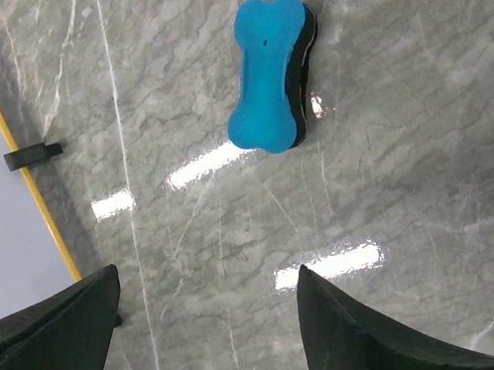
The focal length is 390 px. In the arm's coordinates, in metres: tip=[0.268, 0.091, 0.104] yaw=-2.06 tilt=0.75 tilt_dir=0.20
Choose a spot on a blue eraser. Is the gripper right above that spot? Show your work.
Blue eraser: pixel (275, 32)
Where the gripper would land: (295, 215)
Error right in the picture ≈ -0.007 m
Error up in the picture ≈ 0.095 m
Picture right, in the arm's axes = (cos(yaw), sin(yaw)) = (cos(-2.06), sin(-2.06)) = (-0.470, -0.883)
Picture up, in the arm's axes = (-sin(yaw), cos(yaw)) = (0.883, -0.470)
Move = error right × picture right + error up × picture up = -0.007 × (-0.470, -0.883) + 0.095 × (0.883, -0.470) = (0.087, -0.038) m
New position = tip + move = (0.268, 0.091) + (0.087, -0.038) = (0.355, 0.053) m
Length of the move = √(0.087² + (-0.038)²) = 0.095 m
Lined up (within 0.02 m)? 0.095 ≥ 0.02, so no
